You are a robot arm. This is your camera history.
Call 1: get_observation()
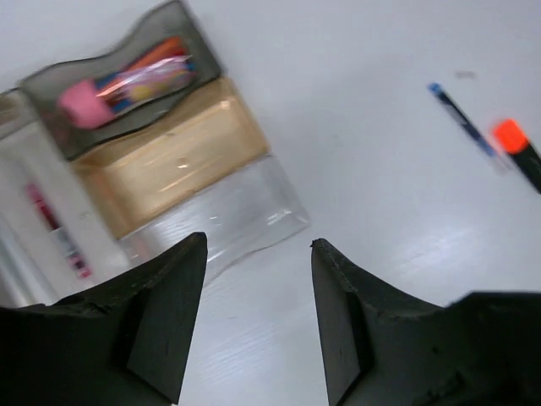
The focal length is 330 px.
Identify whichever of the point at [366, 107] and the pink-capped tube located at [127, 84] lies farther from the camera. point at [366, 107]
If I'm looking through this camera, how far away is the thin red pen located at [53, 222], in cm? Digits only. 34.7
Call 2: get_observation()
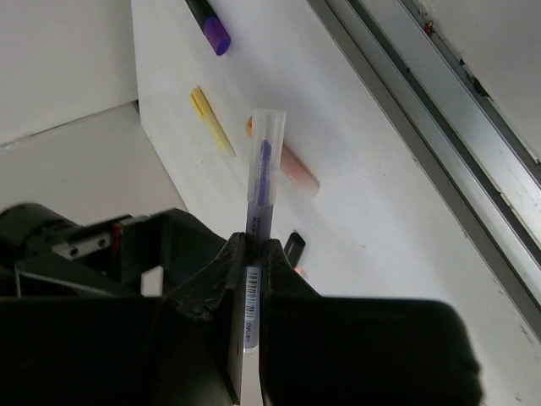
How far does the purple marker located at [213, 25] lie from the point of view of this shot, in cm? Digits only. 35.7
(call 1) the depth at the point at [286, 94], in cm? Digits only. 36.8
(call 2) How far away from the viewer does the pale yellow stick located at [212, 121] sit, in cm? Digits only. 48.0
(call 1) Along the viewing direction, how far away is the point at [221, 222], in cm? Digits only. 36.9
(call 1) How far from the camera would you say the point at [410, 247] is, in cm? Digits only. 39.6
